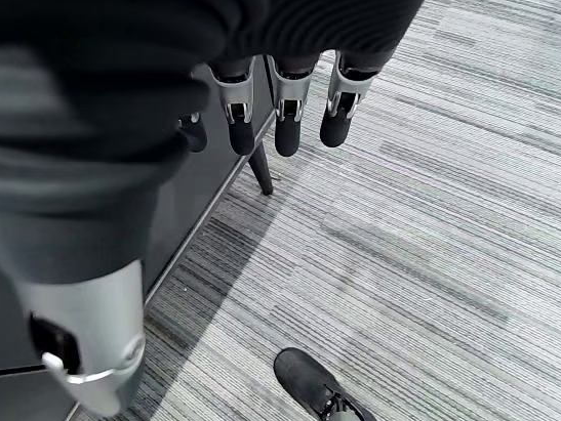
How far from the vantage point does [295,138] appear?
190 millimetres

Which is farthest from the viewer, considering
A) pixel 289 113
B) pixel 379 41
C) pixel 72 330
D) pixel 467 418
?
pixel 467 418

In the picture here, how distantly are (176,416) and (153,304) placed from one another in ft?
0.65

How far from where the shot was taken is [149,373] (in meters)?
0.56

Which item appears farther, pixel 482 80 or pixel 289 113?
pixel 482 80

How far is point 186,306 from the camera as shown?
59.8cm

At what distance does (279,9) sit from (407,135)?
667mm

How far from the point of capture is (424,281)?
1.843ft

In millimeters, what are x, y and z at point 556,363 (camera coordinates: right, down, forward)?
(412, 229, 496)

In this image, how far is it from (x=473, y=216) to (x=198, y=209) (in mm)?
490

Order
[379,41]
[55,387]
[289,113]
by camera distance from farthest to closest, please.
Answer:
1. [55,387]
2. [289,113]
3. [379,41]

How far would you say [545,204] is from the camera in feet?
1.94

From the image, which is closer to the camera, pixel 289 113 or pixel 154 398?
pixel 289 113

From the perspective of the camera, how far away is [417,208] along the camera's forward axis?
615 mm

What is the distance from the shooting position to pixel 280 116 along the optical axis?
170 mm

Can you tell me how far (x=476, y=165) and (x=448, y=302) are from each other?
0.27 metres

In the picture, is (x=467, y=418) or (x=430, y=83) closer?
(x=467, y=418)

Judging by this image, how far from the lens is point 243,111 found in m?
0.16

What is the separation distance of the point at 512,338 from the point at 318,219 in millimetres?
357

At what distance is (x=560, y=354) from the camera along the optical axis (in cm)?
50.0

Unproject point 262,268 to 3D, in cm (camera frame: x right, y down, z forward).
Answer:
(-3.7, 11.2, 60.7)

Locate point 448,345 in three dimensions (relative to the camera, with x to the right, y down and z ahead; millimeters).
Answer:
(264, 214, 520)
